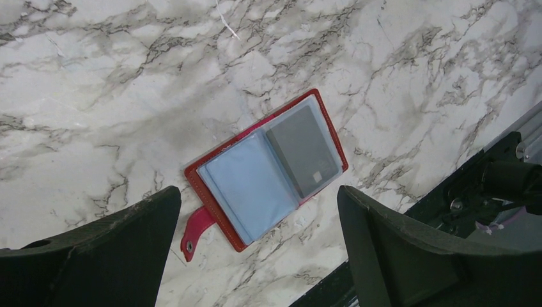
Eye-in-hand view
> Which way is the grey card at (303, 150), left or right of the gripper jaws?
right
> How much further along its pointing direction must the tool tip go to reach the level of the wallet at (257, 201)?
approx. 6.1 cm
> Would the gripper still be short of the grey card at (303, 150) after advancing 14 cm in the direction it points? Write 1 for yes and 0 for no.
0
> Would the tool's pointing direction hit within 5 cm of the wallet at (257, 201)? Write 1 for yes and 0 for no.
0
